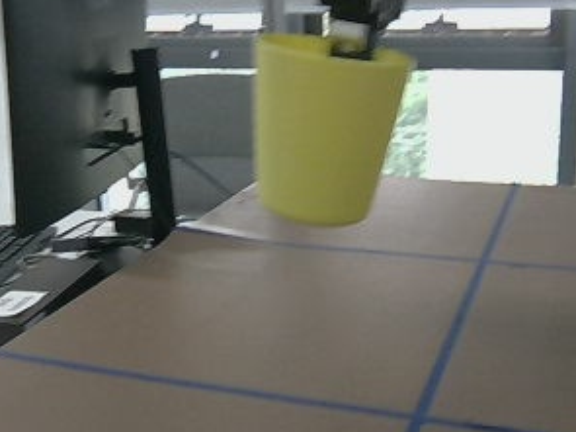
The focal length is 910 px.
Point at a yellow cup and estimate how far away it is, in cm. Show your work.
Pixel: (327, 112)
Opposite edges: (304, 222), (334, 57)
Apparent size = sqrt((334 - 304)**2 + (222 - 57)**2) = 168 px
Real size ~ 8.4 cm
Distance = focal length * real size / apparent size = 910 * 8.4 / 168 = 45.5 cm
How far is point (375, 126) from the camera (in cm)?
44.3
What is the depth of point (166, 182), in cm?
130.8
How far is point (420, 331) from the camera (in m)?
0.863
